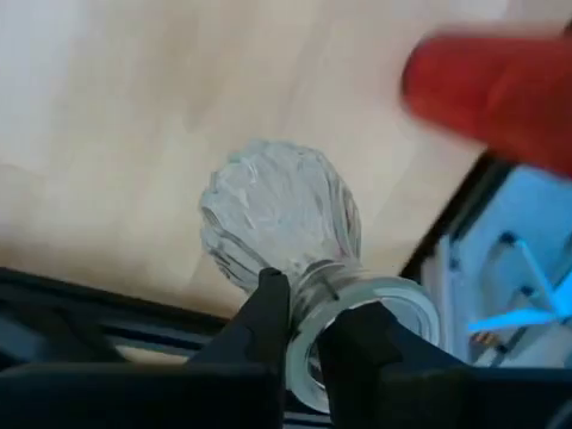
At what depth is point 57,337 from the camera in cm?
17.9

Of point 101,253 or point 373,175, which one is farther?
point 373,175

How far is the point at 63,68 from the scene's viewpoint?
16.0 centimetres

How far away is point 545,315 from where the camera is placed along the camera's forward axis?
1544 millimetres

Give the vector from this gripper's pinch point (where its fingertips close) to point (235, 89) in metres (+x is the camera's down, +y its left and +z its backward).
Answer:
(-0.081, 0.028, -0.078)

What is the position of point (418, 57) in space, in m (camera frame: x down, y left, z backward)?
(-0.080, -0.067, -0.200)

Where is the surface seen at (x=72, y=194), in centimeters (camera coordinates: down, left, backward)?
(-1.0, 10.7, -18.5)

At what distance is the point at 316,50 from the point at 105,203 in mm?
131

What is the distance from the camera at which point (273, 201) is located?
12.6cm

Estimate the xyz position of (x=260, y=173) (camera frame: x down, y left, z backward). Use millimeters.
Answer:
(-14, 9, -133)

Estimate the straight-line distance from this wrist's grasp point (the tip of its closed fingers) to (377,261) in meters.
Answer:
0.17

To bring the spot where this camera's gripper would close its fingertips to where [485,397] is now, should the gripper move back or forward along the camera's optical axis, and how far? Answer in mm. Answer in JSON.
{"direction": "back", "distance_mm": 74}

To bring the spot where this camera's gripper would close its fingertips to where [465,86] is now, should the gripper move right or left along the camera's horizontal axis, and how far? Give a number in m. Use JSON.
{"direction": "right", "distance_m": 0.074}

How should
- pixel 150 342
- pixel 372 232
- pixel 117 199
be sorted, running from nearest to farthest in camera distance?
pixel 117 199 → pixel 150 342 → pixel 372 232

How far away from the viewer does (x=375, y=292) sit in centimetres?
9.0

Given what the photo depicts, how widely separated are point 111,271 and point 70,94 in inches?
3.81

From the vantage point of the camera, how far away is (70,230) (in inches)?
7.60

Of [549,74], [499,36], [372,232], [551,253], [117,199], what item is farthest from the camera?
[551,253]

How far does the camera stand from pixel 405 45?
8.09 inches

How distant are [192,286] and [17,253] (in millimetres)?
96

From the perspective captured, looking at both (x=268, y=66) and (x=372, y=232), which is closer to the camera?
(x=268, y=66)

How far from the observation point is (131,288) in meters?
0.22

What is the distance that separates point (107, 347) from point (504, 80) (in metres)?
0.22

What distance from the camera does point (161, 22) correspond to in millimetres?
165

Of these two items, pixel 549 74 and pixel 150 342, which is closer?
pixel 549 74

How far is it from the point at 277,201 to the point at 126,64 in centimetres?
10.1

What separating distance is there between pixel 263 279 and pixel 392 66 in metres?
0.16
